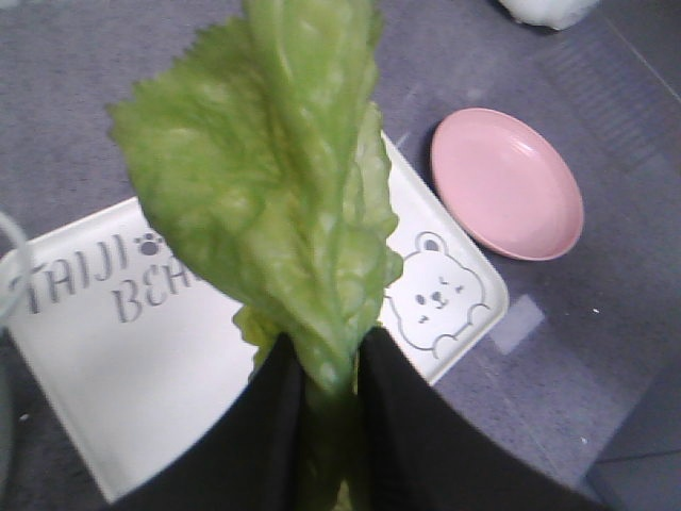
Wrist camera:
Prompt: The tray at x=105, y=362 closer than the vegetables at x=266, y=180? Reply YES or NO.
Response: NO

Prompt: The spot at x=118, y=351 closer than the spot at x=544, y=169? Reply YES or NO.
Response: YES

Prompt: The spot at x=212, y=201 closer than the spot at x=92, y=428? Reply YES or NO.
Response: YES

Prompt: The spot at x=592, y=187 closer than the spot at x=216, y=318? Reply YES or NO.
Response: NO

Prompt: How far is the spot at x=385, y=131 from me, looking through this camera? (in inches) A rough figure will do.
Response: 23 inches, roughly.

